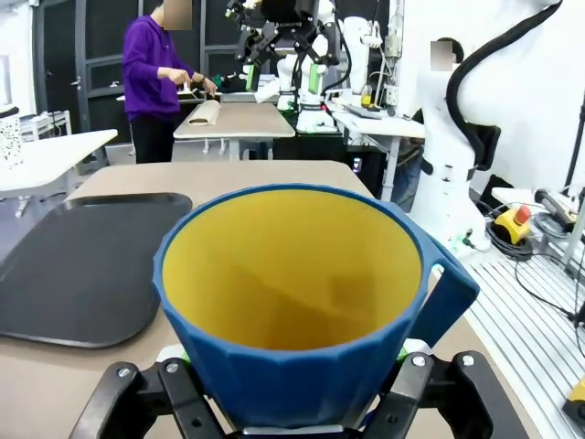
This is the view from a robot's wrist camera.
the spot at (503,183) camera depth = 2.58 m
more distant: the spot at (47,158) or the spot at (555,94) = the spot at (555,94)
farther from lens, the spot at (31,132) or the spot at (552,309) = the spot at (31,132)
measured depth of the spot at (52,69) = 3.50 m
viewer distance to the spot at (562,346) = 0.41 m
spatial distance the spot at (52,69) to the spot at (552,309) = 5.53 m
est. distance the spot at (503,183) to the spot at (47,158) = 3.22 m
